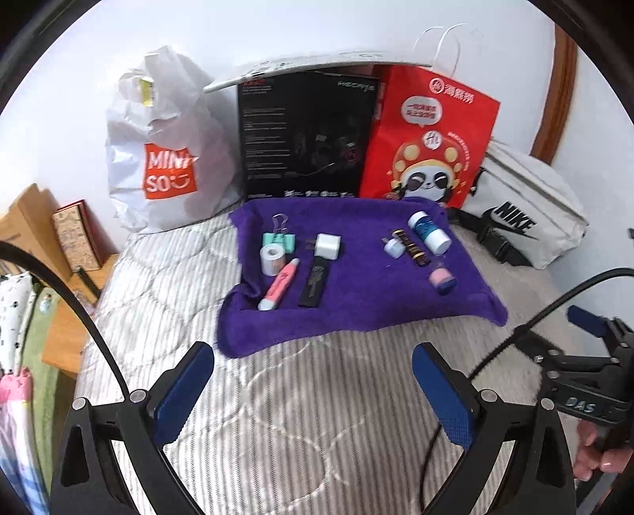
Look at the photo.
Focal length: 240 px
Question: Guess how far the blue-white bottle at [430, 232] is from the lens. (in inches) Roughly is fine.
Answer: ~14 inches

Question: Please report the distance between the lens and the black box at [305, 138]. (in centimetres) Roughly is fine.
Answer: ~34 centimetres

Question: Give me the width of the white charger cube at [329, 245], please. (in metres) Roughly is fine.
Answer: ~0.03 metres

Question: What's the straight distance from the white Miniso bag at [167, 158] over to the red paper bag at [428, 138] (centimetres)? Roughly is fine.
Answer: ~40 centimetres

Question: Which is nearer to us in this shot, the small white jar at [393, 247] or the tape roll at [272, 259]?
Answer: The tape roll

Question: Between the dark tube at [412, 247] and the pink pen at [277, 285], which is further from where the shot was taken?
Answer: The dark tube

